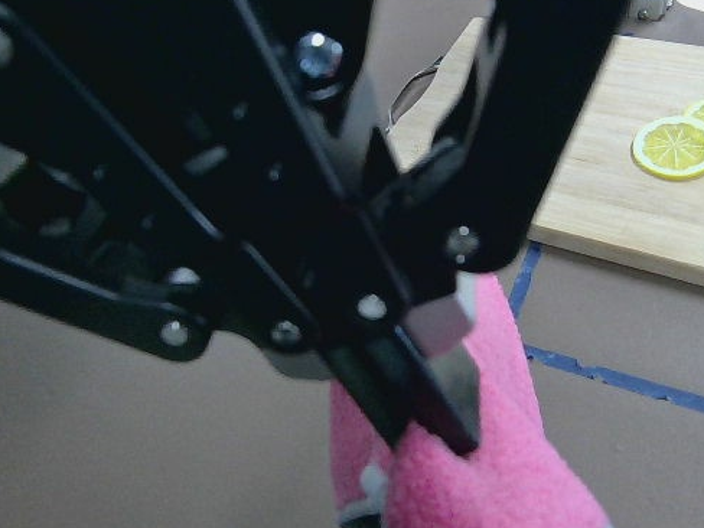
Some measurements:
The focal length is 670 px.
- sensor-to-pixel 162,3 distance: 8.0 cm
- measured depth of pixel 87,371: 45.2 cm
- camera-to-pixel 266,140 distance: 9.3 cm
